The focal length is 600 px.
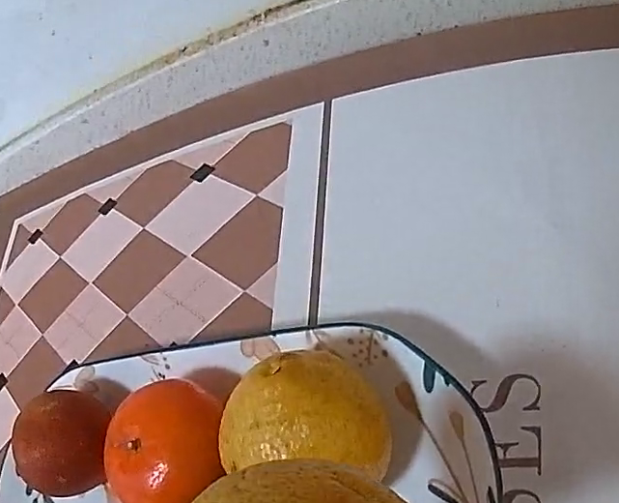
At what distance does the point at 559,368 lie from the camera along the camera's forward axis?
0.213 m

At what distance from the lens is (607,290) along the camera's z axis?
0.718 feet

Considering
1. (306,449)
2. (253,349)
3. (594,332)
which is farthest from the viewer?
(253,349)

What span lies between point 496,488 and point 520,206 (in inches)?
5.11

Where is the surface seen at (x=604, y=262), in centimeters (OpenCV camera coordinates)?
(12.0, -0.2, 22.5)

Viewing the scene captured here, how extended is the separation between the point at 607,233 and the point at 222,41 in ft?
0.797

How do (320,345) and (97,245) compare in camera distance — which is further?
(97,245)

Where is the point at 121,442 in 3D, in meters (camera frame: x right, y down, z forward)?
(-0.076, 0.074, 0.222)

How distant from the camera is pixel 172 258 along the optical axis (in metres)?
0.341

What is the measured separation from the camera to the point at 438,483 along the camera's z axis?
200 mm

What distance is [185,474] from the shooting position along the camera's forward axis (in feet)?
0.695

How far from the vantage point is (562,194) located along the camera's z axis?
0.248 meters

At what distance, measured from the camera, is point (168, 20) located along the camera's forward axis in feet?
1.142

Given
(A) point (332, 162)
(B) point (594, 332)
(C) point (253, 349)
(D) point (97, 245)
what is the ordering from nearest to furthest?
(B) point (594, 332) < (C) point (253, 349) < (A) point (332, 162) < (D) point (97, 245)

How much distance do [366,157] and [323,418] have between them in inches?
6.48

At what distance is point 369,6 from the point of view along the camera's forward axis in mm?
320

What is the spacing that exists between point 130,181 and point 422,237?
0.723 ft

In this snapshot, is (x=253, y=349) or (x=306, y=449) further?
(x=253, y=349)

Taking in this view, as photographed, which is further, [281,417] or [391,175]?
[391,175]

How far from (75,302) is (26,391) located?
0.223 ft

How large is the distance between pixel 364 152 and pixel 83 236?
8.14 inches

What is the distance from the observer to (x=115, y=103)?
0.396 m

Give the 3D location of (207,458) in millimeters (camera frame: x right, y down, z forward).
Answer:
(-39, 78, 215)
